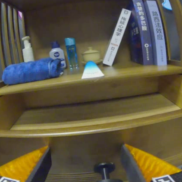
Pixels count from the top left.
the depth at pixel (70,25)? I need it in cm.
58.2 centimetres
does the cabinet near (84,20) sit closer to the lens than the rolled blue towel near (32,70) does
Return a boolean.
false
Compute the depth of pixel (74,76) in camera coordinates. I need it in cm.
36.1 centimetres
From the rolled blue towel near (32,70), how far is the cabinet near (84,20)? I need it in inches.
16.0 inches
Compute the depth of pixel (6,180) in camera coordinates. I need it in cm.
6.0 centimetres
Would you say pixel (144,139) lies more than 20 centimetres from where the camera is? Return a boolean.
false
